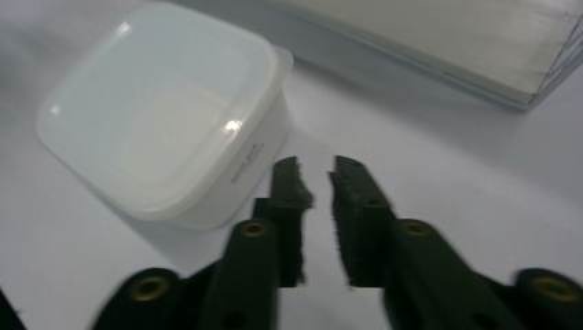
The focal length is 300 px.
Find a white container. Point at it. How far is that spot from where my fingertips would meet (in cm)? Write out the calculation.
Where the fingertips would meet: pixel (314, 182), depth ≈ 11.2 cm
White container: pixel (162, 121), depth ≈ 15.1 cm
Forward = object depth - fingertip depth = 15.1 - 11.2 = 3.9 cm
Right of the fingertips ≈ -7.4 cm
Down from the fingertips ≈ -2.8 cm
Total distance = √(forward² + right² + down²) = √(3.9² + (-7.4)² + (-2.8)²) = 8.8 cm
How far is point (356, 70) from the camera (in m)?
0.223
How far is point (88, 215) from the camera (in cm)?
21.4
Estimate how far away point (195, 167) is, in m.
0.137
